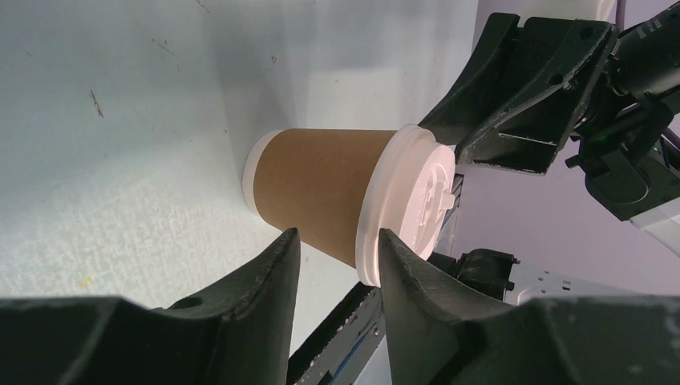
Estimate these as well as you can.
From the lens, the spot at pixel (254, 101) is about 20.4 centimetres away.
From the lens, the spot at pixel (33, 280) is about 12.9 centimetres away.
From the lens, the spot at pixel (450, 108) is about 24.3 centimetres away.
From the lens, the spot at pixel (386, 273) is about 11.2 centimetres away.
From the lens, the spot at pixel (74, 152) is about 13.2 centimetres away.
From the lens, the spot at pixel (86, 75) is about 12.9 centimetres away.
